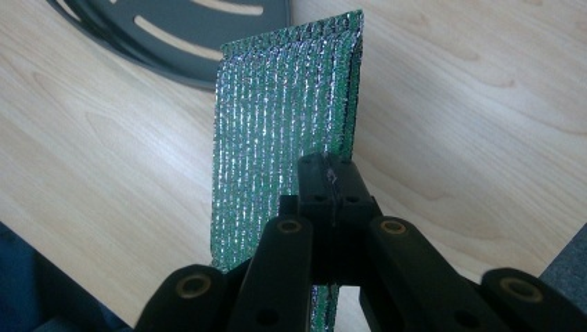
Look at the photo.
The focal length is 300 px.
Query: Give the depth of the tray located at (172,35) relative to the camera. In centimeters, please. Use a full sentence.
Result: From the viewpoint of this photo, the tray located at (172,35) is 24.7 cm away.
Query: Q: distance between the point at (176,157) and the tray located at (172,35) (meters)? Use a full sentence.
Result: The estimated distance from the tray located at (172,35) to the point at (176,157) is 0.100 m.
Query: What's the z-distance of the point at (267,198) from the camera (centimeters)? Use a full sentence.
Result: The z-distance from the camera to the point at (267,198) is 15.1 cm.
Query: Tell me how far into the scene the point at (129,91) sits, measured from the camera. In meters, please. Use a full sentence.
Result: The estimated depth of the point at (129,91) from the camera is 0.253 m.
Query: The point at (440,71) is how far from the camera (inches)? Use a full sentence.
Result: Relative to the camera, the point at (440,71) sits at a depth of 9.1 in.
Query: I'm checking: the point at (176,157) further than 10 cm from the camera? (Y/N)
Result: Y
